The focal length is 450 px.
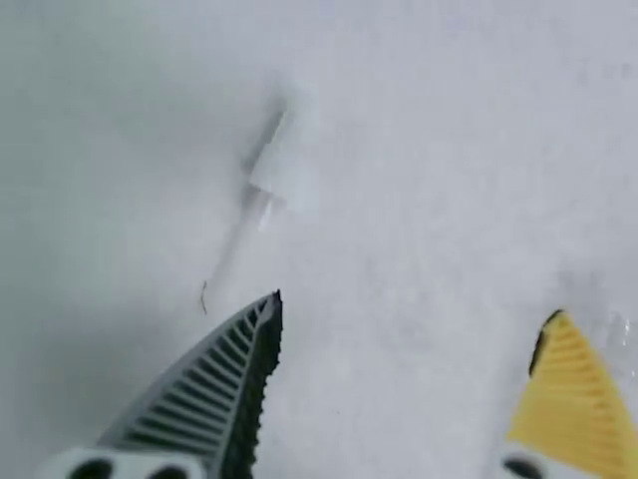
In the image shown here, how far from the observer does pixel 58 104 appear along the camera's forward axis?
20.8cm

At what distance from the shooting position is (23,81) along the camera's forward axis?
0.207m

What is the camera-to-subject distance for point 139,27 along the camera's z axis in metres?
0.201

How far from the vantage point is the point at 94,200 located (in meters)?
0.212

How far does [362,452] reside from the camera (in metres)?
0.219

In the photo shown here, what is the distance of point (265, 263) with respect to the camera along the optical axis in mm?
211

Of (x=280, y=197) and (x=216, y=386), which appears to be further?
(x=280, y=197)

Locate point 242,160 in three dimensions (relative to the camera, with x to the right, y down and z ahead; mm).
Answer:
(-35, -37, 205)

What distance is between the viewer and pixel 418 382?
213 mm

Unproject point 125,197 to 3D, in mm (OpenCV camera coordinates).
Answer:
(-91, -20, 211)

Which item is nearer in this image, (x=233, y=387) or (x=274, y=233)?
(x=233, y=387)

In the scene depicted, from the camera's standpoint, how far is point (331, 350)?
21.4 centimetres

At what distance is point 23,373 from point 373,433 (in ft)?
0.578

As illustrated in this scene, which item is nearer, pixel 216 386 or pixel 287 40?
pixel 216 386

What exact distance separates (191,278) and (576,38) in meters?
0.200

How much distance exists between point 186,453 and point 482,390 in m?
0.170

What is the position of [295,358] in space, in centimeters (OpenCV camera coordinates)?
(-1.2, 5.6, 21.5)

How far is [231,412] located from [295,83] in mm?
152

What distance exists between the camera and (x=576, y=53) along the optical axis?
191 mm

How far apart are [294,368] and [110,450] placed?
0.146 meters

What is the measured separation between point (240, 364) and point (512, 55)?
0.172 meters
